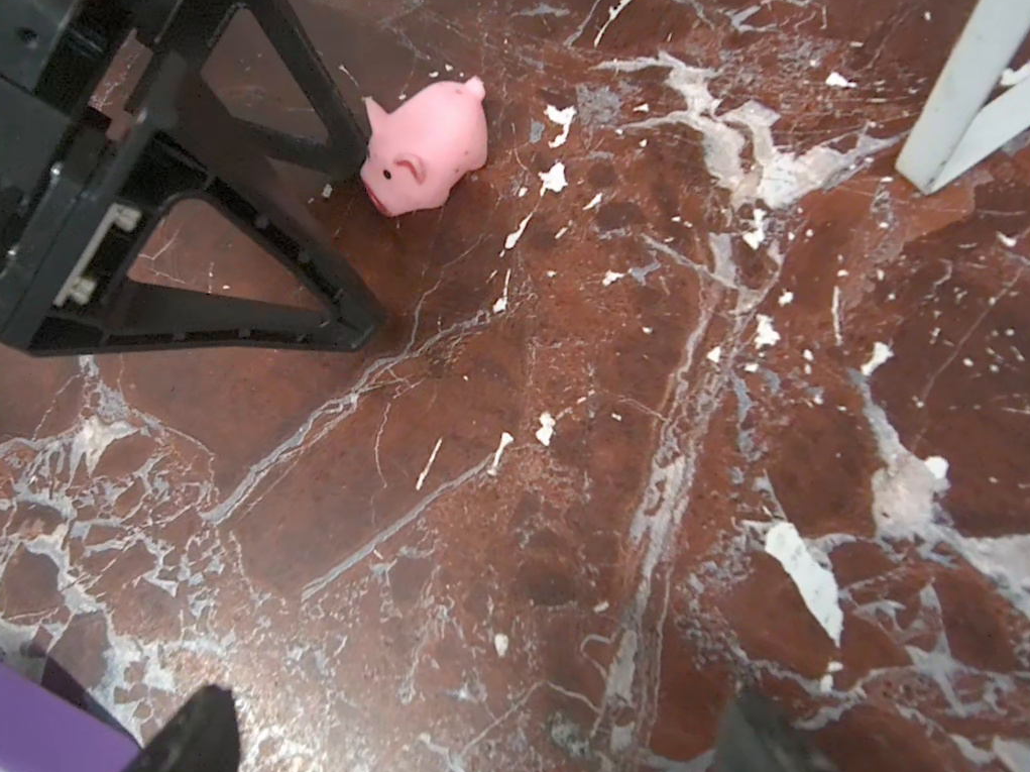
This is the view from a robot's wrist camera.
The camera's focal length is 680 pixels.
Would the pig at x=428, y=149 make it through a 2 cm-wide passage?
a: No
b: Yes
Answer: a: No
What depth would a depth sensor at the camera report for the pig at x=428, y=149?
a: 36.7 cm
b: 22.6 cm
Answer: b: 22.6 cm
